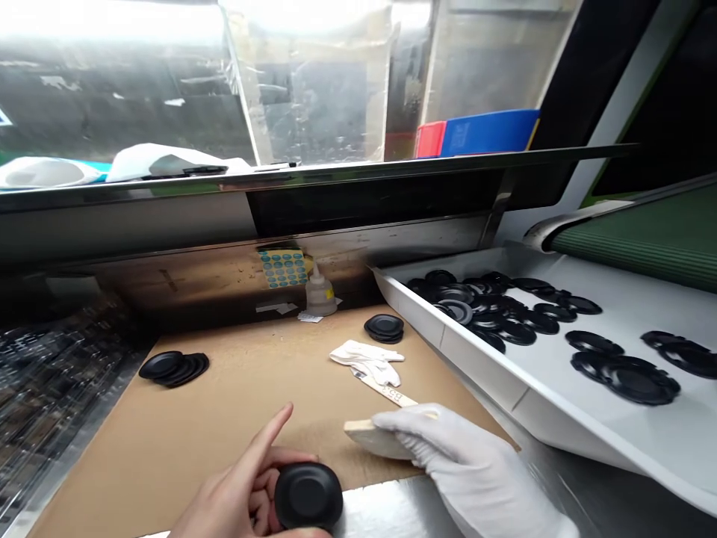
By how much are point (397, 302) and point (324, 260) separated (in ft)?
0.629

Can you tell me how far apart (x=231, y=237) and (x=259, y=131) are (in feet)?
0.793

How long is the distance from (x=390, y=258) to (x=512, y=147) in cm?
33.2

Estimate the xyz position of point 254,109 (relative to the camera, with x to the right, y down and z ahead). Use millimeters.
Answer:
(-147, -302, 311)

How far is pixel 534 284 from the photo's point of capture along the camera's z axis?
2.079 feet

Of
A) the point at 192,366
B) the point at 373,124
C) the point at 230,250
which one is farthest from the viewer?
the point at 230,250

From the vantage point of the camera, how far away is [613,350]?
0.439m

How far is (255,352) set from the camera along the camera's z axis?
0.404m

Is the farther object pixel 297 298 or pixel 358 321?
pixel 297 298

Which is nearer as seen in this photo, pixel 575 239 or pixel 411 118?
pixel 411 118

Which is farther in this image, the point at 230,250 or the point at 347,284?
the point at 347,284

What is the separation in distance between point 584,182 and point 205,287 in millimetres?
999

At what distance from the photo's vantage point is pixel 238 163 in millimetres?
286

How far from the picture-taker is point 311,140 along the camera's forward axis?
14.47 inches

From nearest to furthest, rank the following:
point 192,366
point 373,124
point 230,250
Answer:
point 192,366 < point 373,124 < point 230,250

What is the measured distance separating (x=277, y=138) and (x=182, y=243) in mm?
293

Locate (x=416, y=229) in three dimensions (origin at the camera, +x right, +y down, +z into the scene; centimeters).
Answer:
(12.4, -11.7, 55.3)

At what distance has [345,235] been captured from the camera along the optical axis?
1.618 ft

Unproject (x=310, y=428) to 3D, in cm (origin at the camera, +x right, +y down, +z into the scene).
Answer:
(-6.2, 26.7, 29.3)

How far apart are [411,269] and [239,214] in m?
0.431

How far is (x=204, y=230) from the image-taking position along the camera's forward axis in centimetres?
40.3

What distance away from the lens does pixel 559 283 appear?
61.1 centimetres

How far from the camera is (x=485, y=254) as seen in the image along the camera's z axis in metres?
0.675
